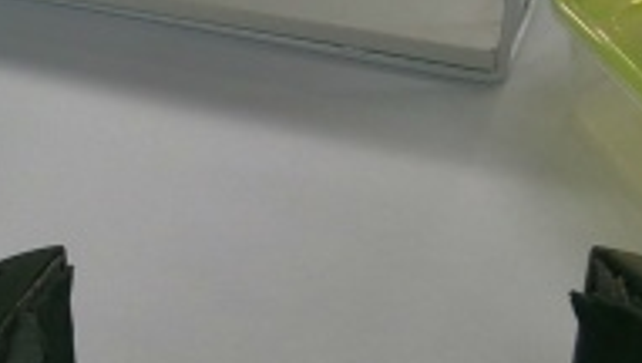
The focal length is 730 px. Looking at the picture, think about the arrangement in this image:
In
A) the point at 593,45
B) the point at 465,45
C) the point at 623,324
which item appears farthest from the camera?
the point at 465,45

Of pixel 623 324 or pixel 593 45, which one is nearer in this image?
pixel 623 324

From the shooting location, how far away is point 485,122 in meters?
0.277

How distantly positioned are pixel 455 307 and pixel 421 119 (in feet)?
0.268

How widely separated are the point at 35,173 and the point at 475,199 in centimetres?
16.9

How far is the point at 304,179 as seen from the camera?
0.267m

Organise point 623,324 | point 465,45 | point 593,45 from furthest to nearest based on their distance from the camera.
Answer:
point 465,45, point 593,45, point 623,324

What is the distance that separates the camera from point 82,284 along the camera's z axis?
0.812ft

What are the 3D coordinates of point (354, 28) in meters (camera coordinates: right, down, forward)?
(0.013, -0.060, 0.299)

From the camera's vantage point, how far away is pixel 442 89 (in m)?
0.290

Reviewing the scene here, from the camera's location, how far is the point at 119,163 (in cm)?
28.3

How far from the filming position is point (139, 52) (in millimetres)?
325

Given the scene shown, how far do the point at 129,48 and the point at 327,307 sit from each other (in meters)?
0.164

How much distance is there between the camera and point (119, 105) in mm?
304

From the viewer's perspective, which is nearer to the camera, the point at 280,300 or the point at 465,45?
the point at 280,300

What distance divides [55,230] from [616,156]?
0.659 ft

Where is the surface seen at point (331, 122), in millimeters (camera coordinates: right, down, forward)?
(3, -22, 285)

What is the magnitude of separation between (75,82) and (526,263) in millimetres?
203

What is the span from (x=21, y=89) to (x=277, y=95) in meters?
0.117

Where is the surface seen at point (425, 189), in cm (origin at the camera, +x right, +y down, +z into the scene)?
(3.6, 0.3, 25.9)

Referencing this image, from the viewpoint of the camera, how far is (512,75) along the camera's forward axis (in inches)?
11.42

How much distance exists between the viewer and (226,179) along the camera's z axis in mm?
271
